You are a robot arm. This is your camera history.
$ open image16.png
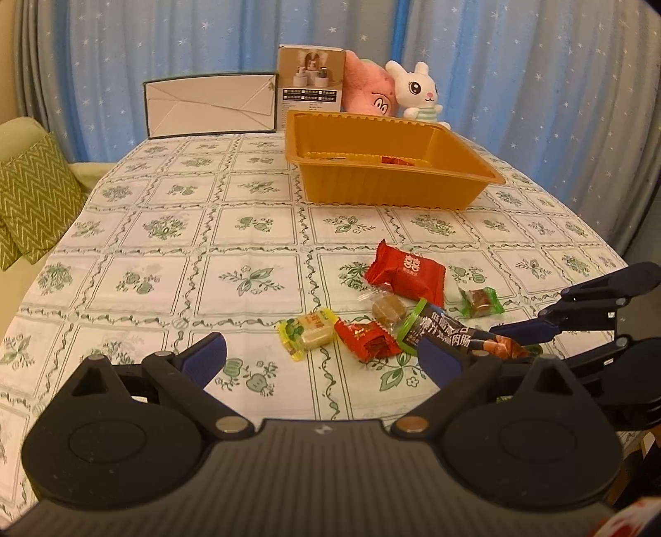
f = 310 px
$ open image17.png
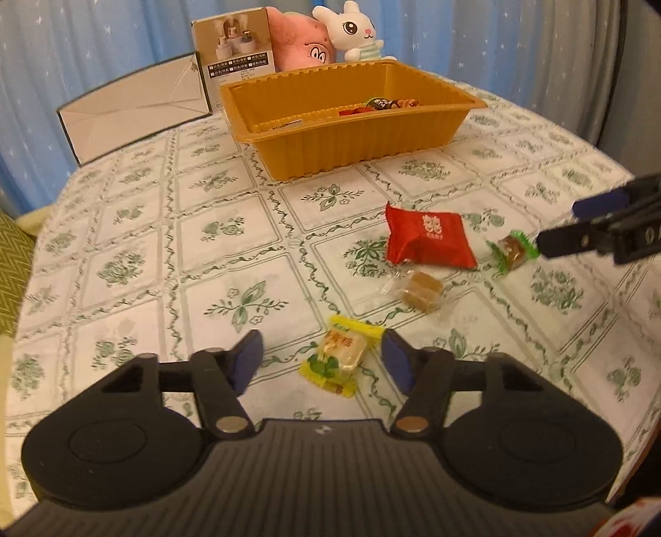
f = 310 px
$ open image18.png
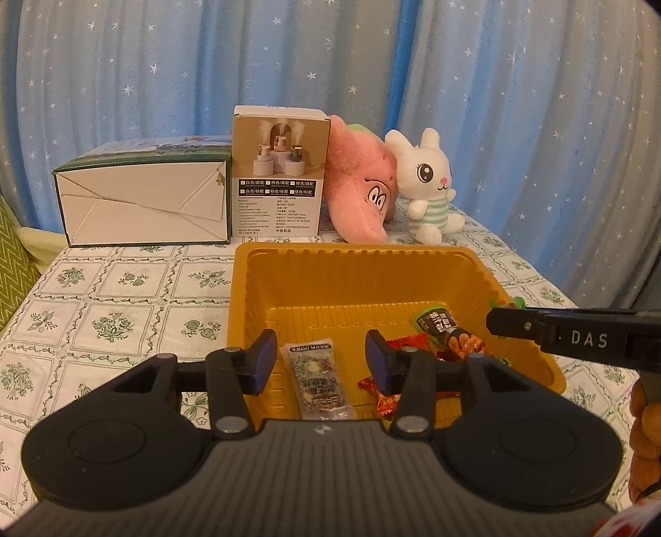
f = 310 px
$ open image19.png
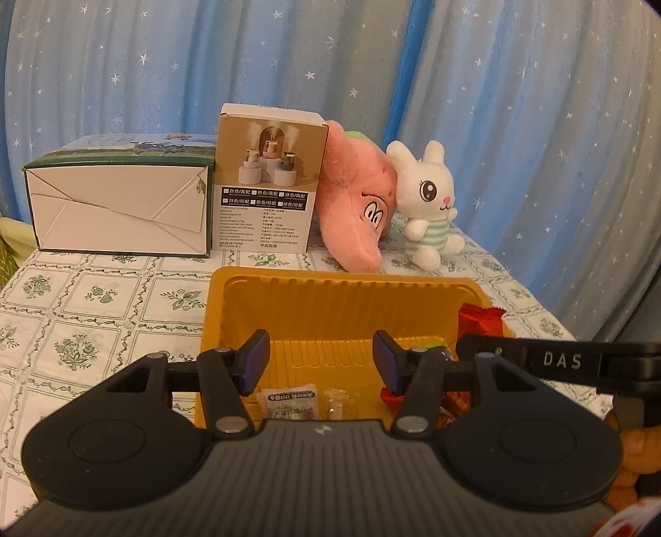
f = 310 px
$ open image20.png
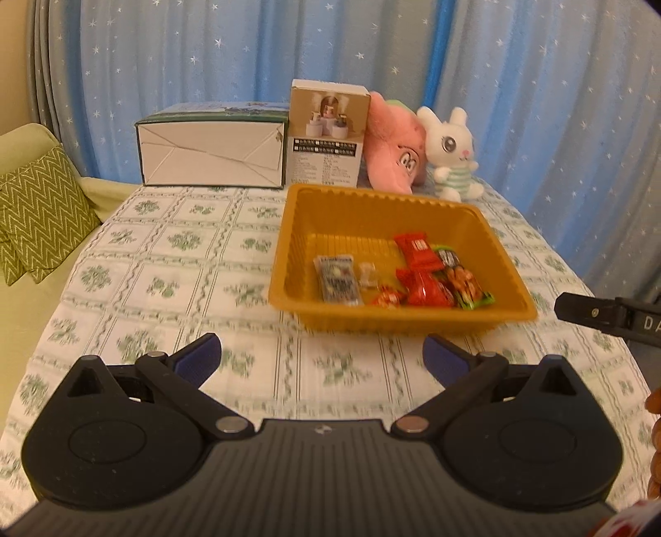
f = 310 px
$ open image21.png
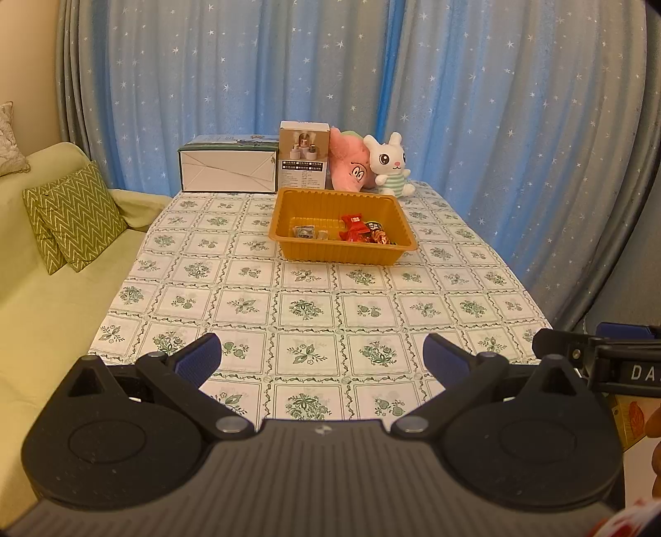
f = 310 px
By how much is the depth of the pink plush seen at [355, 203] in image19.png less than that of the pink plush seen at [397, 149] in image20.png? 110 mm
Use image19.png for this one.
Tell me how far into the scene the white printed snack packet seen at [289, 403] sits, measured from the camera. 212 mm
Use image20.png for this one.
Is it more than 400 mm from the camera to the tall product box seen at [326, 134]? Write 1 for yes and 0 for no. 1
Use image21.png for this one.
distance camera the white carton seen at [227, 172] 786 mm
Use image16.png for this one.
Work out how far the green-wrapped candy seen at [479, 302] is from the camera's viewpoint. 231 mm
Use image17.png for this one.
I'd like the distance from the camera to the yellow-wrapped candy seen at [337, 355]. 154 mm
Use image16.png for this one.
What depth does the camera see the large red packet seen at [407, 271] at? 241 mm
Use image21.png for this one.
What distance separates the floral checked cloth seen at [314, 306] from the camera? 499 mm
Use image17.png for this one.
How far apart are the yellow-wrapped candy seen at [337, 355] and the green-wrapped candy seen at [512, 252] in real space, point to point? 144 mm
